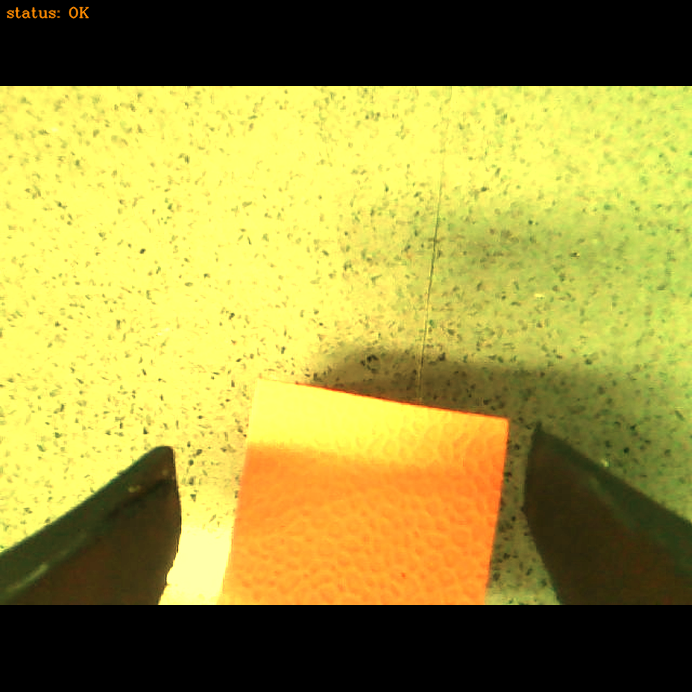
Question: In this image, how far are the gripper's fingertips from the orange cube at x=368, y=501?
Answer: ~0.9 centimeters

